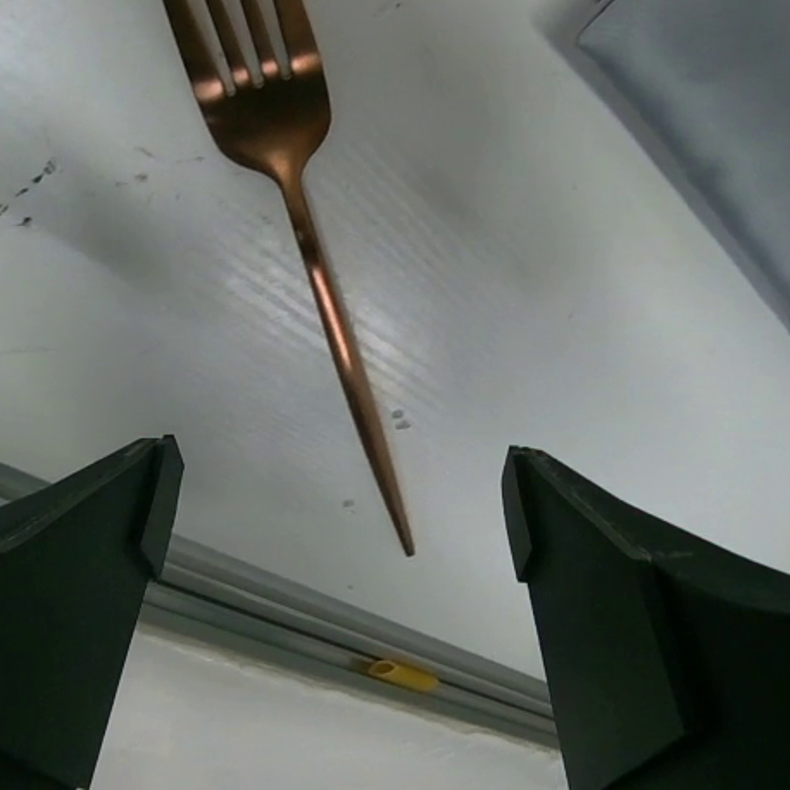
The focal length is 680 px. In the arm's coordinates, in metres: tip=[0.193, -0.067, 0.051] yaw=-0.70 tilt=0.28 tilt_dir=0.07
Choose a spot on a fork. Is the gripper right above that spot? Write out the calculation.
Fork: at (269, 116)
Spot straight below the gripper: (309, 339)
Offset right in the image ≈ -0.006 m
Offset up in the image ≈ 0.062 m
Image right, in the arm's axes = (cos(yaw), sin(yaw)) = (cos(-0.70), sin(-0.70)) = (0.765, -0.644)
Image up, in the arm's axes = (-sin(yaw), cos(yaw)) = (0.644, 0.765)
Move = offset right · image right + offset up · image up = -0.006 · (0.765, -0.644) + 0.062 · (0.644, 0.765) = (0.035, 0.051) m
Target = tip + move = (0.193, -0.067) + (0.035, 0.051) = (0.228, -0.016) m
Length of the move = √(0.035² + 0.051²) = 0.062 m
Lined up (within 0.02 m)? 0.062 ≥ 0.02, so no
